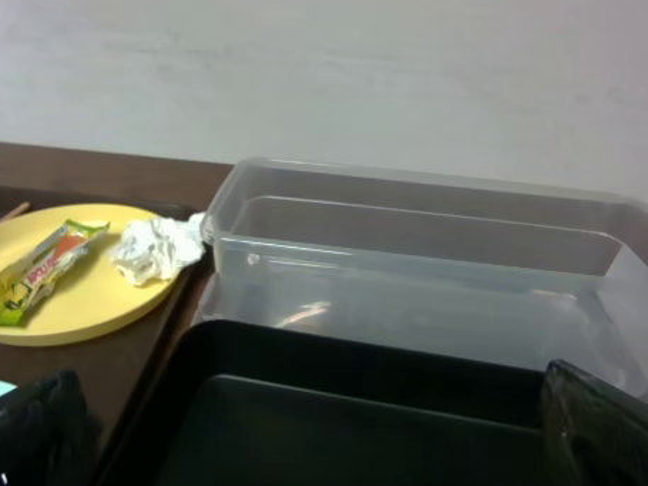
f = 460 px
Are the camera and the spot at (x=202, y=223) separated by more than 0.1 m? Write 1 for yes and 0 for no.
1
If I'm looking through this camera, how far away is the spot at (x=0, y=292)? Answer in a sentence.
Judging by eye, the spot at (x=0, y=292) is 0.326 m from the camera.
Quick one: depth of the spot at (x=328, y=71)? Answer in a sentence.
From where the picture was taken, the spot at (x=328, y=71) is about 0.545 m away.
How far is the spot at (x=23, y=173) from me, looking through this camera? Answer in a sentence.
The spot at (x=23, y=173) sits 0.538 m from the camera.
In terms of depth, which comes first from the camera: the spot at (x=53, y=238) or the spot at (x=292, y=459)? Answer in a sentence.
In this photo, of the spot at (x=53, y=238) and the spot at (x=292, y=459), the one closer to the camera is the spot at (x=292, y=459).
